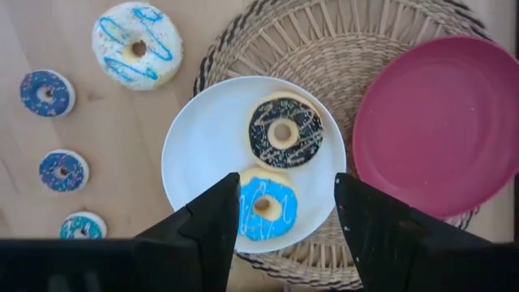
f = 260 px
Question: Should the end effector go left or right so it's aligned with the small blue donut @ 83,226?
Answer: left

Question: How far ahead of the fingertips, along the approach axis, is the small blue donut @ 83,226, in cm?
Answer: 14.8 cm

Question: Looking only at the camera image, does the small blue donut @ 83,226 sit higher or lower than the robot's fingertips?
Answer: lower

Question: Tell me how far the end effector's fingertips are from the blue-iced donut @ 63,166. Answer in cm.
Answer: 28.0 cm

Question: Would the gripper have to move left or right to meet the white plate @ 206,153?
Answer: left

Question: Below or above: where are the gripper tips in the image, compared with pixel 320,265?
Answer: above

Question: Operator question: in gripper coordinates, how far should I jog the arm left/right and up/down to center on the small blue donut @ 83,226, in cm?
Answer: left: 21.1 cm; down: 13.5 cm

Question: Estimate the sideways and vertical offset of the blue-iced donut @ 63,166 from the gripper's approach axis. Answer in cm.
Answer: left: 22.3 cm; down: 6.4 cm

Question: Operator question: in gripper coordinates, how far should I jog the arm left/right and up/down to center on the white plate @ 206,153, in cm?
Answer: left: 7.0 cm; down: 5.4 cm

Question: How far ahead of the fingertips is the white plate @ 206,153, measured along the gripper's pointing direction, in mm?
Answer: 170 mm

